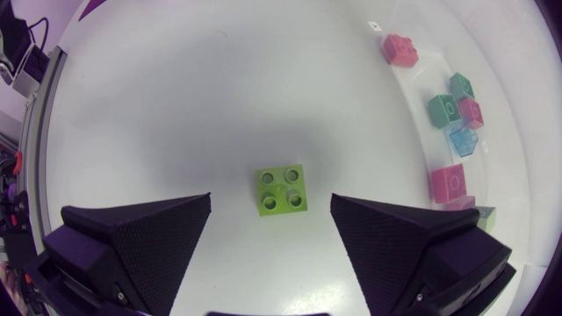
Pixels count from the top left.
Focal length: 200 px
### Verify: the point at <221, 261> has smaller depth from the camera than the point at <258, 24>. Write 1 for yes and 0 for no.
1

### distance from camera to the matte white table seen at <176, 105>? Answer in a sentence.
The matte white table seen at <176, 105> has a depth from the camera of 16.2 centimetres.

### I need to know: is the point at <241, 200> nearer the camera than the point at <242, 70> is? Write 1 for yes and 0 for no.
1

### Using depth, how far is the point at <354, 110> from the matte white table seen at <176, 105>? Answer in a sentence.
The matte white table seen at <176, 105> lies at a distance from the point at <354, 110> of about 15.8 centimetres.

### Give the 3D distance separating the point at <221, 261> and the point at <271, 79>. Answer in a sentence.
Measured point to point, the point at <221, 261> and the point at <271, 79> are 15.6 centimetres apart.

### How far off is the point at <271, 79> from whoever took this picture? Answer in a sentence.
The camera sees the point at <271, 79> at a depth of 17.0 centimetres.

### How far away from the viewer does the point at <354, 110> sit? Answer in a sentence.
The distance from the camera to the point at <354, 110> is 16.4 centimetres.

